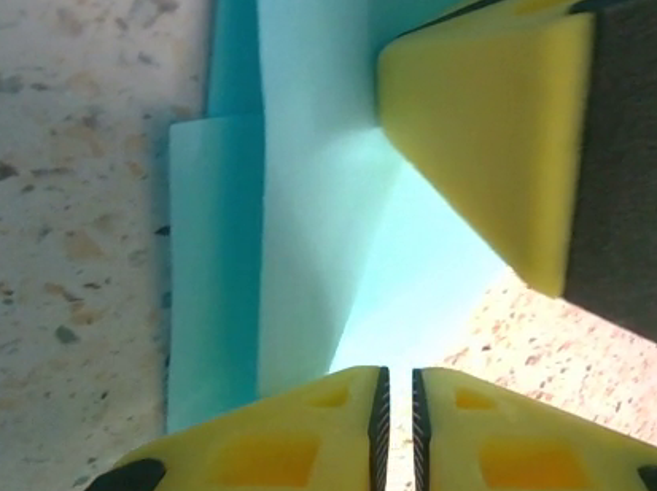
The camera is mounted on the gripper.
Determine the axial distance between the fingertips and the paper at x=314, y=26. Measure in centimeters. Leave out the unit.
1.9
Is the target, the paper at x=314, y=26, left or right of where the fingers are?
left
